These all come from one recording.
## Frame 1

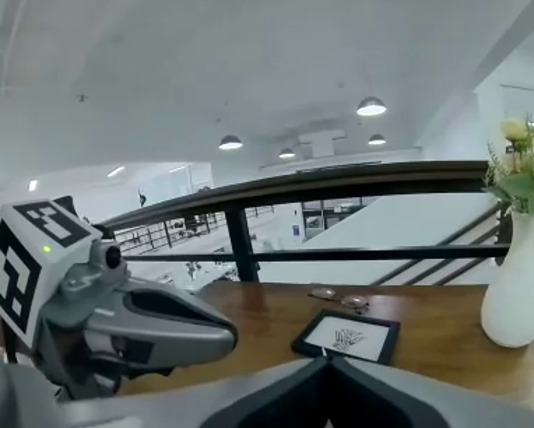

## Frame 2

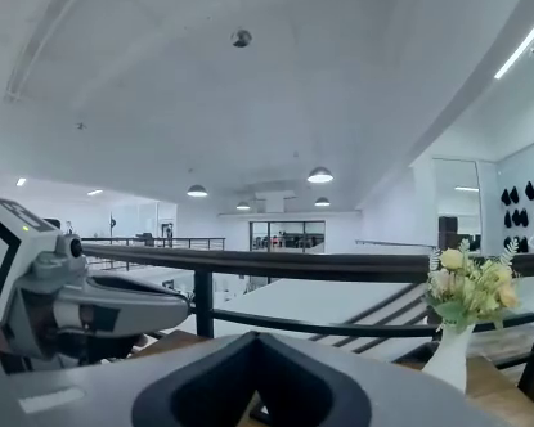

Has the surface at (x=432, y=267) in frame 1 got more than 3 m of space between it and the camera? no
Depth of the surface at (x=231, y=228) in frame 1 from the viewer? about 0.720 m
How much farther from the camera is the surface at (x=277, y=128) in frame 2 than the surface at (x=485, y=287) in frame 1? 3.458 m
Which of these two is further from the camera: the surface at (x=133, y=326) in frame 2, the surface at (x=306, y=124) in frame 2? the surface at (x=306, y=124) in frame 2
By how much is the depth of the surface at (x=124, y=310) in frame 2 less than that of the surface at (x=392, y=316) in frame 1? 0.189 m
